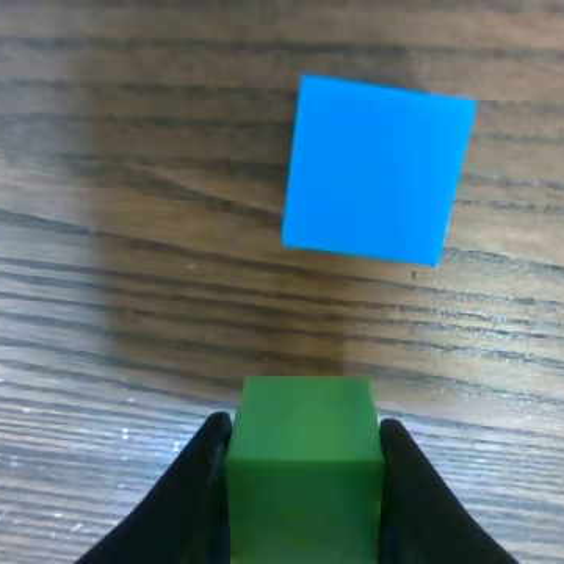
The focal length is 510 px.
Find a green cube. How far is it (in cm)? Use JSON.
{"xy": [303, 459], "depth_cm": 8.0}
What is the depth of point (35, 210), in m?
0.110
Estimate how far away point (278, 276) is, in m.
0.113
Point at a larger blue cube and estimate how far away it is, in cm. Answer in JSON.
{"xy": [379, 141], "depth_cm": 7.9}
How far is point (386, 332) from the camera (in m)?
0.117
